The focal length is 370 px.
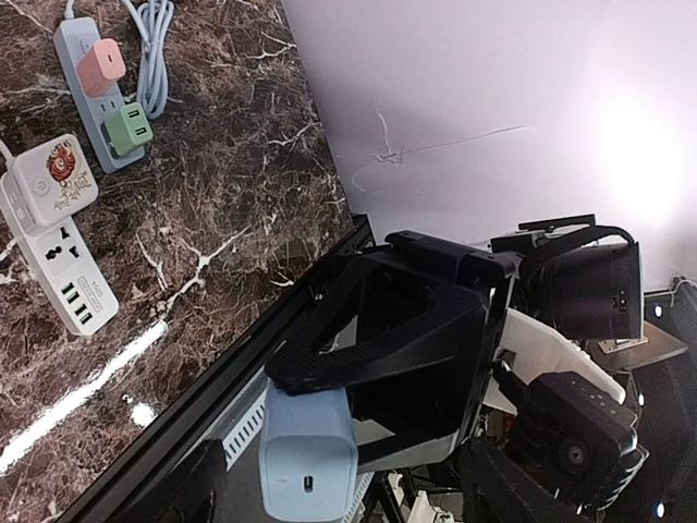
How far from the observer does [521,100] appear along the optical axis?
2.043 feet

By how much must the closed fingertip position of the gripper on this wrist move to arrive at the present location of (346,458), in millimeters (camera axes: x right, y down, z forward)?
(0, 1, 3)

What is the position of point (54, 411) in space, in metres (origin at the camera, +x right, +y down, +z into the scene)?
(-0.255, 0.133, 0.249)

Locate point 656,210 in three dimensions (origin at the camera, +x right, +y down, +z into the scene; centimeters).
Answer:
(67.7, -11.1, 59.3)

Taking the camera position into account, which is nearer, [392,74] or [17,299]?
[17,299]

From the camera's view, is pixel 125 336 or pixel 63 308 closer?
pixel 63 308

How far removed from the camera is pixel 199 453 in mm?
81

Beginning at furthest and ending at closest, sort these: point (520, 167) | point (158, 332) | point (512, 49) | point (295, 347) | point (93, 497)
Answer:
point (520, 167)
point (512, 49)
point (158, 332)
point (93, 497)
point (295, 347)

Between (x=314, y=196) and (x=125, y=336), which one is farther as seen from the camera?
(x=314, y=196)

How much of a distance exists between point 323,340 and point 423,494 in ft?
3.46

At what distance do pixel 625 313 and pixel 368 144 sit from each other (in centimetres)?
69.9

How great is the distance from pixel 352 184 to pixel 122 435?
2.281 ft

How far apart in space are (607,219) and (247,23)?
2.644ft

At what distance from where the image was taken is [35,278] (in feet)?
0.83

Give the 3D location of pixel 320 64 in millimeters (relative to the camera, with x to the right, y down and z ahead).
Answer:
(-41, -432, 739)

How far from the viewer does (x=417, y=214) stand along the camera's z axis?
823 millimetres

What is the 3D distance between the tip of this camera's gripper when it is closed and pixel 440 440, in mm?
73

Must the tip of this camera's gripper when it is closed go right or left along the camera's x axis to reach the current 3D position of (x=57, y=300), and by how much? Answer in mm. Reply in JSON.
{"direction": "left", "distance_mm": 240}

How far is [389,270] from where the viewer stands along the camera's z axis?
0.16m

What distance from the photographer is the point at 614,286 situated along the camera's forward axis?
161 millimetres

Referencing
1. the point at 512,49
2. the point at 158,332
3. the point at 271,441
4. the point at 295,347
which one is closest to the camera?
the point at 271,441

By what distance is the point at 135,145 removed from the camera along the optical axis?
288 mm

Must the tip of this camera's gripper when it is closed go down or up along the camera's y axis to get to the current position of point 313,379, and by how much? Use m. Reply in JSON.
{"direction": "up", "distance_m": 0.019}

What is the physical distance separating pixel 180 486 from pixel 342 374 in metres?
0.06

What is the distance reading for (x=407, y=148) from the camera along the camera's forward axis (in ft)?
2.50

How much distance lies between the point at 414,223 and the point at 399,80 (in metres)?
0.32

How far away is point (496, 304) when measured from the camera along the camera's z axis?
0.15 metres
